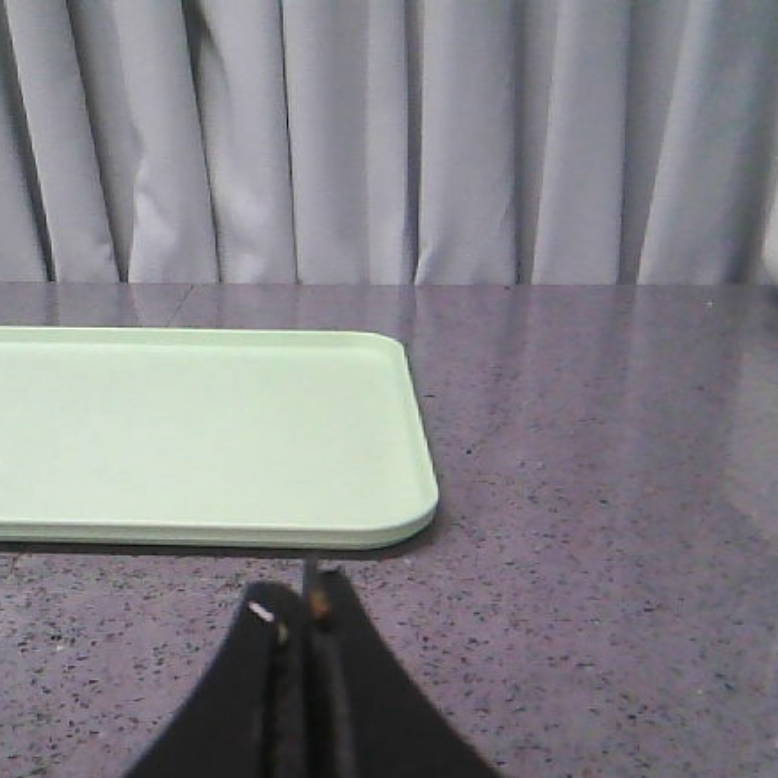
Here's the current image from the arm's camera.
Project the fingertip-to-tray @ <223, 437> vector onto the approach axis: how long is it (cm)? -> roughly 30.5 centimetres
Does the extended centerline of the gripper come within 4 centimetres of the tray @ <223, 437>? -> no
